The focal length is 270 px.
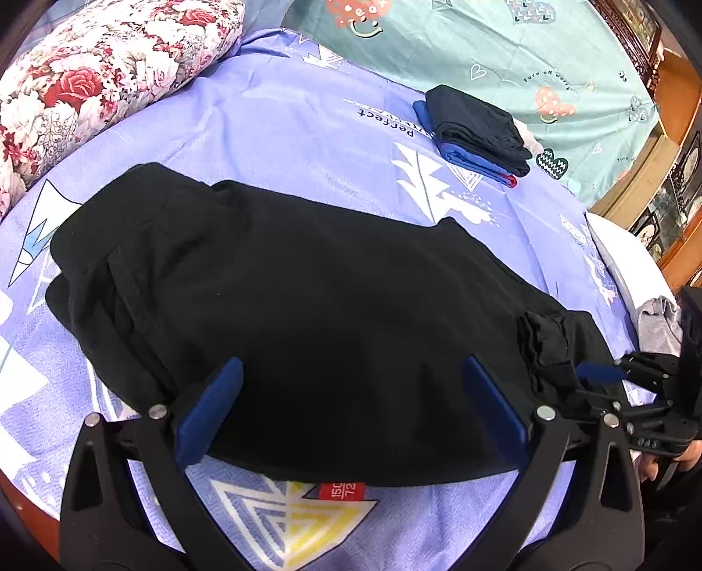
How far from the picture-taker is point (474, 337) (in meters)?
0.18

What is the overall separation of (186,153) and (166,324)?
0.675ft

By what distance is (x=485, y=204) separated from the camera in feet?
1.28

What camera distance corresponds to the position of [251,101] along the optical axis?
30.8cm

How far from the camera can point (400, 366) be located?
14.0cm

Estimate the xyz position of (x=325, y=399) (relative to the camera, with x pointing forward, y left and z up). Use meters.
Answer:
(0.116, 0.012, -0.055)

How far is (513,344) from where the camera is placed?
8.03 inches

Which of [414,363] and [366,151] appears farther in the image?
[366,151]

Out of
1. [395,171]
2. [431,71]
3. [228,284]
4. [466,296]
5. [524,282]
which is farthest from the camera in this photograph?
[431,71]

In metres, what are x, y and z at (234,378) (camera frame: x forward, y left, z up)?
(0.097, 0.047, -0.040)

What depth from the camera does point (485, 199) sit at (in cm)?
39.9

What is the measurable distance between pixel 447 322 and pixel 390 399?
0.07 metres

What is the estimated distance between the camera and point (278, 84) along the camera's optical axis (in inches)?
13.68

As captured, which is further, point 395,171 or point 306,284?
point 395,171

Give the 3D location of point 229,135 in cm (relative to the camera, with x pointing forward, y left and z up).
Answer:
(25.7, 14.0, 16.7)

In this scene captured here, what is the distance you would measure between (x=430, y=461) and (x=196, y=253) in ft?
0.54

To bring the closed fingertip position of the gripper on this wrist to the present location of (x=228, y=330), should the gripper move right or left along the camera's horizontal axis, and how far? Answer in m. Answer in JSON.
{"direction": "left", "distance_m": 0.057}

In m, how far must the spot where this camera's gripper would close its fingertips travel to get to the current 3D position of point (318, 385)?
0.02

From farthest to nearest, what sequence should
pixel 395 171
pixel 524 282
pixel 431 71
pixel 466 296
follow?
pixel 431 71 → pixel 395 171 → pixel 524 282 → pixel 466 296

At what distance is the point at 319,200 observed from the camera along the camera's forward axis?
247 millimetres

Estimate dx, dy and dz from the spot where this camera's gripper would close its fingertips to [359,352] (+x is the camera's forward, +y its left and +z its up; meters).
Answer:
(0.004, -0.005, -0.002)

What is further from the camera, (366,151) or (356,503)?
(366,151)

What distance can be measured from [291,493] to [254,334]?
7.7 centimetres

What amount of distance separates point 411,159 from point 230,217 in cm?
30.7

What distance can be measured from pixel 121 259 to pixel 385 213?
236mm

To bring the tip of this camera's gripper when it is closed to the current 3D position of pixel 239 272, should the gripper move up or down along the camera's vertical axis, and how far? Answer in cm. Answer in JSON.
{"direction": "up", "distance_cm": 3.9}

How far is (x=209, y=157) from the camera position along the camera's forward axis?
0.23 meters
